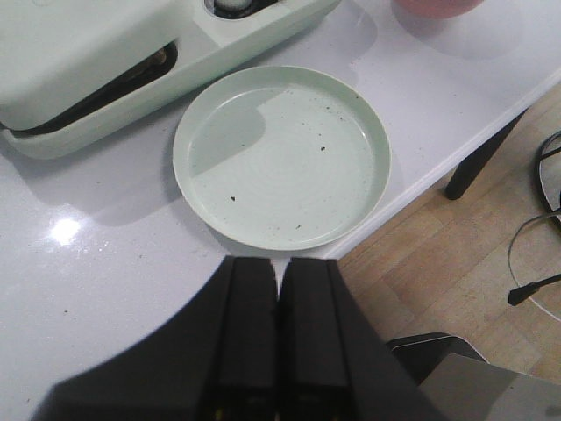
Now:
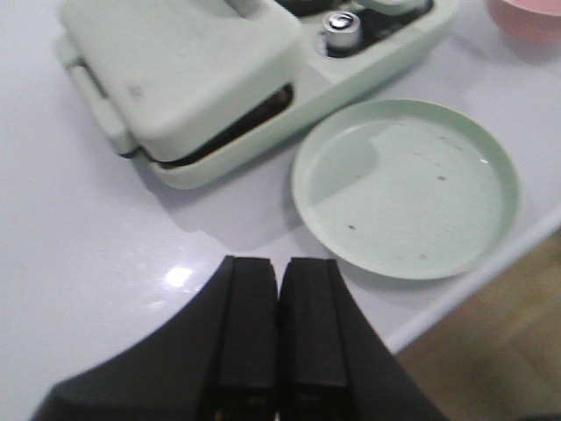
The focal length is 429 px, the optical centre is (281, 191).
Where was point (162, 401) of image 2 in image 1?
on the gripper
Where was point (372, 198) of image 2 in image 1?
[256, 170]
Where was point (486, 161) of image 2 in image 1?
[363, 132]
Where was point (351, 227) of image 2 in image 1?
[232, 198]
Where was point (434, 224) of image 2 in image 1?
[313, 198]
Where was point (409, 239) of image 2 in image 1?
[289, 213]
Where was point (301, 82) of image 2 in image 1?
[184, 42]
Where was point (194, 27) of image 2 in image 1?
out of view
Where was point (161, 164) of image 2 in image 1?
[15, 132]
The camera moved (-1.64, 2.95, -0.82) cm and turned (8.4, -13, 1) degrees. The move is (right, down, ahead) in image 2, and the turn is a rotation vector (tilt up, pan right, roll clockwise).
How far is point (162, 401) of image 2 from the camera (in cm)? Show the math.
In image 1: it moves with the camera, so can't triangulate
Estimated depth ≈ 6.2 cm
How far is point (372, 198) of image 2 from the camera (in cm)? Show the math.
In image 1: (256, 170)
Lens distortion: small
With the camera's turn undone = (256, 170) rotated by (-8.4, 13, -1) degrees = (355, 233)
Disparity in y = 233 - 198 = 35 px
Pixels from centre = 233 - 191 = 42 px
Depth = (focal length × move down - pixels from centre × move ahead) / disparity = (429 × 2.95 - 42 × (-0.82)) / 35 = (1265.55 - (-34.44)) / 35 = 1299.99 / 35 = 37.1 cm
